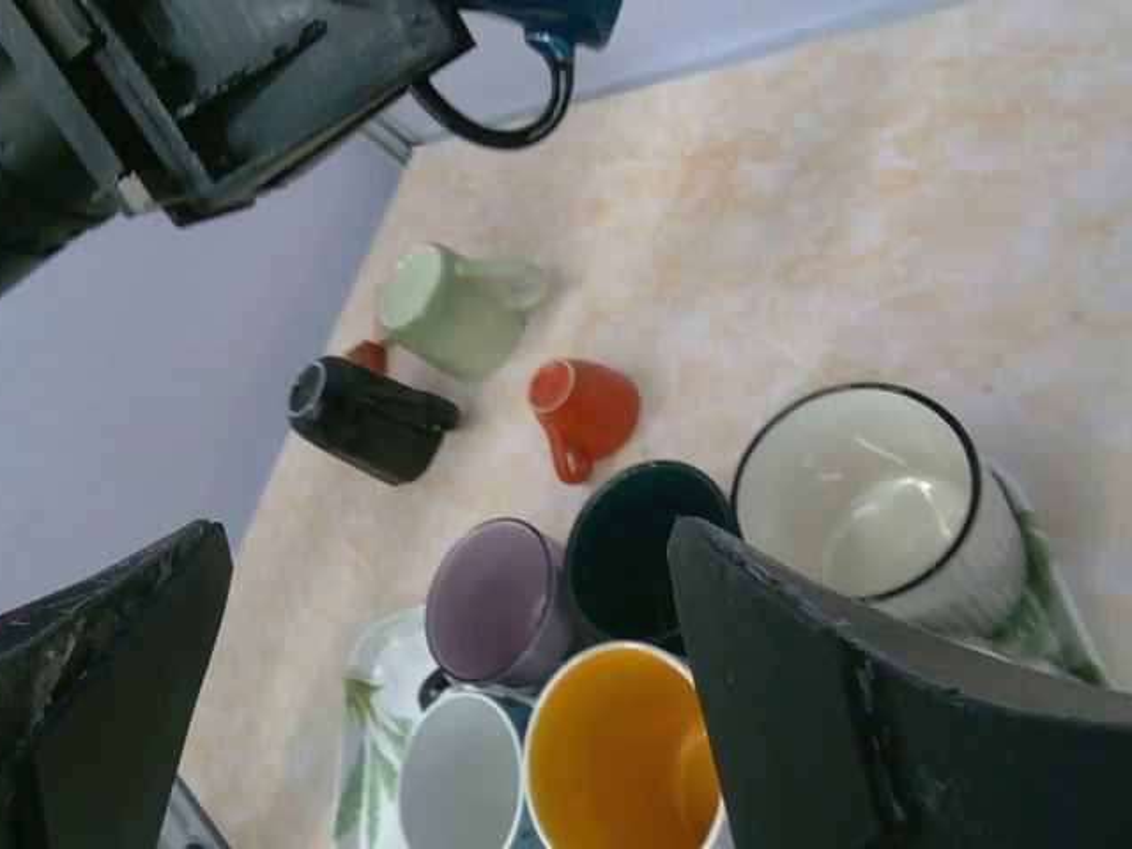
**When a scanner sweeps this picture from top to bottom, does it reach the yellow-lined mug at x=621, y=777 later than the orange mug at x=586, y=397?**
yes

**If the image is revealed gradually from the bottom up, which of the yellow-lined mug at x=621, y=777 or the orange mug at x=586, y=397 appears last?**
the orange mug

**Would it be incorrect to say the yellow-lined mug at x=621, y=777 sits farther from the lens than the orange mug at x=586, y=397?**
yes

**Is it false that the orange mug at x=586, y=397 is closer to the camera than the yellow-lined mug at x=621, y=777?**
yes

